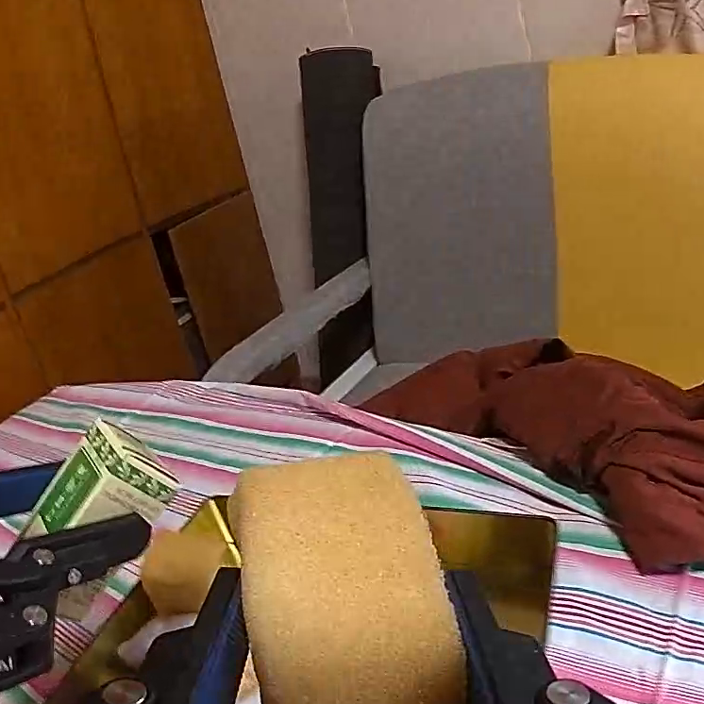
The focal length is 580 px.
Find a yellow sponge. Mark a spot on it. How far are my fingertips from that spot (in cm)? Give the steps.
Where the fingertips would meet: pixel (349, 587), depth ≈ 12.9 cm
Yellow sponge: pixel (354, 640), depth ≈ 9.6 cm
Forward = object depth − fingertip depth = 9.6 − 12.9 = -3.3 cm
Right of the fingertips ≈ 0.1 cm
Down from the fingertips ≈ 0.1 cm
Straight-line distance = √(forward² + right² + down²) = √((-3.3)² + 0.1² + 0.1²) = 3.3 cm
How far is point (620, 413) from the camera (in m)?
0.399
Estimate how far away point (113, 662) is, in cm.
35.1
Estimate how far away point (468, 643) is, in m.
0.096
